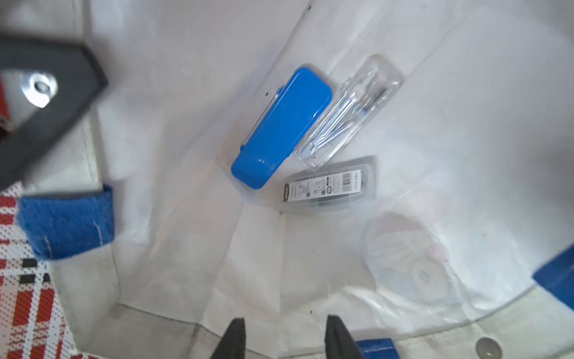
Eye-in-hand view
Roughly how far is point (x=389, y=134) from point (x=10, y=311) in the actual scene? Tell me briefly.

Between point (x=389, y=134) and point (x=10, y=311), the distance is 68.1 cm.

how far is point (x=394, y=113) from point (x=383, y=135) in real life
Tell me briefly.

The actual distance between point (x=383, y=135) and point (x=394, y=113) is close to 2.1 cm.

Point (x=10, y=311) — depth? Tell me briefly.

Along the camera's viewing axis, point (x=10, y=311) is 43.5 cm out.

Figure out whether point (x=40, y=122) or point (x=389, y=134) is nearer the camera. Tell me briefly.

Of the two, point (x=389, y=134) and point (x=40, y=122), the one nearest the camera is point (x=40, y=122).

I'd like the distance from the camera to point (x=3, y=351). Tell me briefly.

Along the camera's viewing axis, point (x=3, y=351) is 43.8 cm out.

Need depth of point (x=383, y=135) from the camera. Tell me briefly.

Point (x=383, y=135) sits 26.2 cm from the camera.

